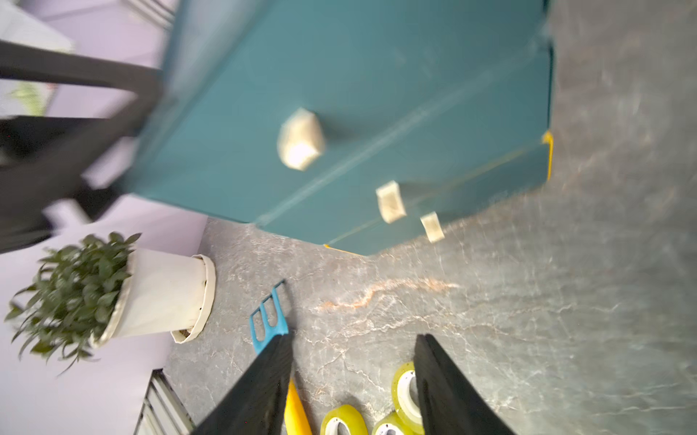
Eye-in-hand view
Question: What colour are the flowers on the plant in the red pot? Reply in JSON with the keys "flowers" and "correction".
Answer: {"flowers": null, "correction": "The pot is white, and the plant shows green leaves but no visible flowers."}

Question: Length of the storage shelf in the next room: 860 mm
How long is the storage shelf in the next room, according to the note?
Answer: The note gives the shelf's length as 860 mm.

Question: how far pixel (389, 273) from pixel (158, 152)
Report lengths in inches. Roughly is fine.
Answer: 9 inches

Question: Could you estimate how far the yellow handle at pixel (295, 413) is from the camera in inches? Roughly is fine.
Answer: 11 inches

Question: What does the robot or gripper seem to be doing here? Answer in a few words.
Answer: Possibly handling a teal drawer unit

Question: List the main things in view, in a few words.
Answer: Teal box-like unit, potted plant, fork-like tool, yellow-and-white round items, marbled surface, dark gripper parts

